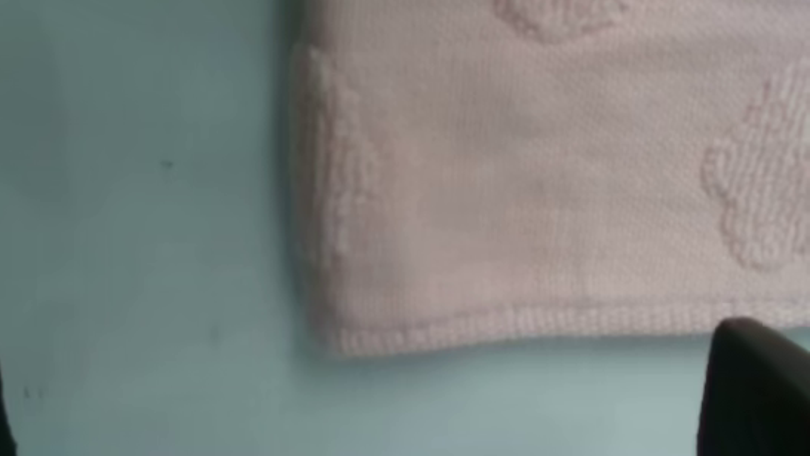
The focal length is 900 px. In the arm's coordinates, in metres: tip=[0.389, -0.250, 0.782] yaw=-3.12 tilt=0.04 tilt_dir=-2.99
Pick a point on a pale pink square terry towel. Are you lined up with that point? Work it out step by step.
Pale pink square terry towel: pixel (551, 57)
Where the gripper would land: (340, 228)
Gap right in the image ≈ 0.035 m
Gap up in the image ≈ 0.026 m
Image right, in the arm's axes = (cos(yaw), sin(yaw)) = (cos(-3.12), sin(-3.12)) = (-1.000, -0.022)
Image up, in the arm's axes = (-sin(yaw), cos(yaw)) = (0.022, -1.000)
Move = gap right × image right + gap up × image up = 0.035 × (-1.000, -0.022) + 0.026 × (0.022, -1.000) = (-0.034, -0.027) m
Goal = tip + move = (0.389, -0.250) + (-0.034, -0.027) = (0.355, -0.277) m
Length of the move = √((-0.034)² + (-0.027)²) = 0.043 m
Lined up (within 0.02 m)? 0.043 ≥ 0.02, so no
